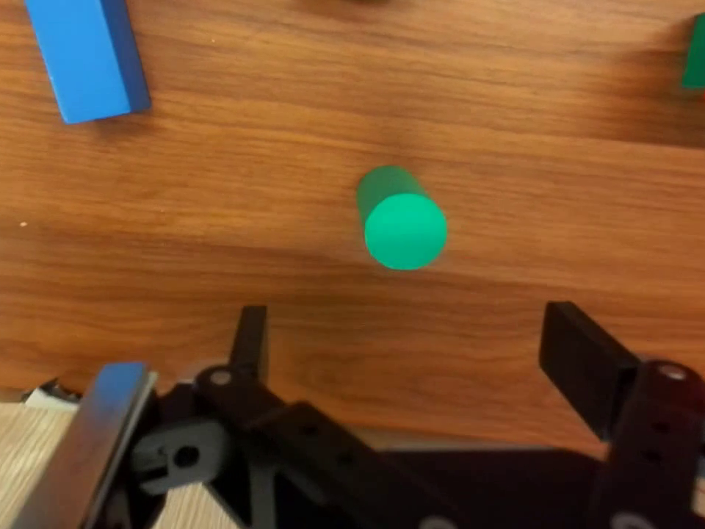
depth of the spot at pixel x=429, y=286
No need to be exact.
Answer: ~266 millimetres
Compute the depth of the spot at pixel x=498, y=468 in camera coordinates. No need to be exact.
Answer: ~93 millimetres
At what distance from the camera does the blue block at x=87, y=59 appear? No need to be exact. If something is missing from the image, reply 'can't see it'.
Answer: ~200 millimetres
